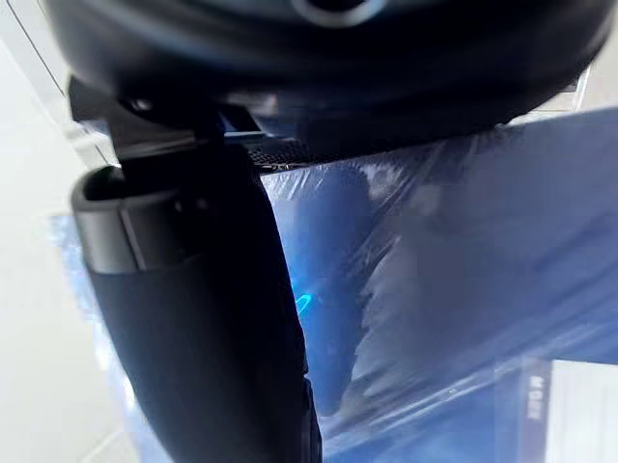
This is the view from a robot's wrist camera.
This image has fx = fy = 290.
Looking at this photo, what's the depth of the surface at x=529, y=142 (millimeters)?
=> About 180 mm
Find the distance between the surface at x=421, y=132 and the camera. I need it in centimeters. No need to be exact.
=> About 10 cm
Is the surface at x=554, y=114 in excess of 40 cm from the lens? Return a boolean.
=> False
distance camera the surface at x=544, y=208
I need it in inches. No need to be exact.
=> About 7 in
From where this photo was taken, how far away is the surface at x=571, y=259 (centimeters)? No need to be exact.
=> About 19 cm
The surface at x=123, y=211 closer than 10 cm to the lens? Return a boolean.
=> True
